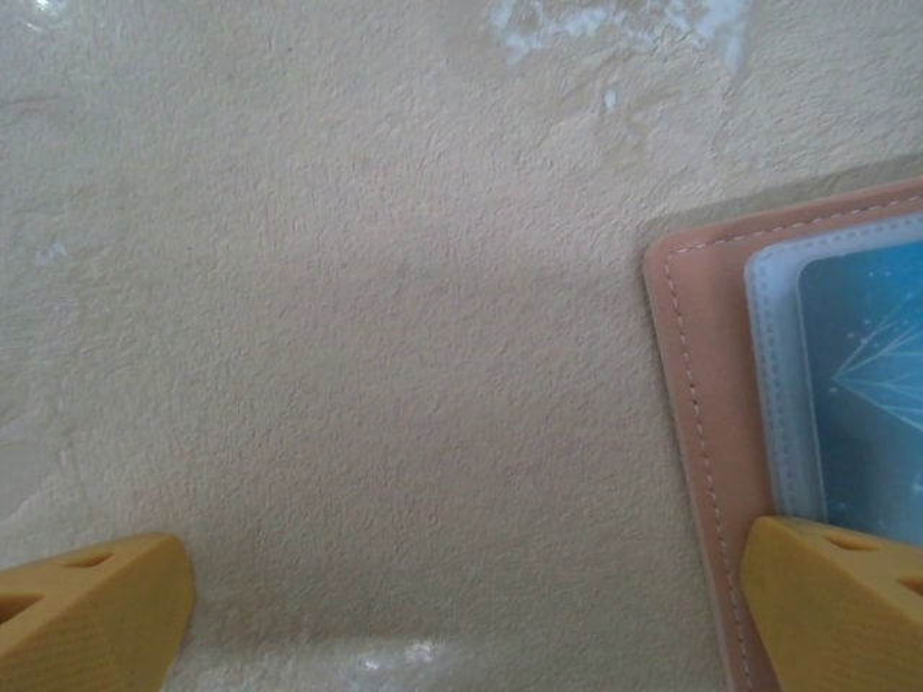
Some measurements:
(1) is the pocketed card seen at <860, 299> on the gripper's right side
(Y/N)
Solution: Y
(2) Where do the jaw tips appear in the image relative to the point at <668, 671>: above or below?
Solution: The jaw tips appear above the point at <668, 671> in the image.
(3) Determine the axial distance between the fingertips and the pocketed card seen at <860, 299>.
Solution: The pocketed card seen at <860, 299>: 1.0 centimeters.
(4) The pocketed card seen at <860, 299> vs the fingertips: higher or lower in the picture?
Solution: In the picture, the pocketed card seen at <860, 299> appears higher than the fingertips.
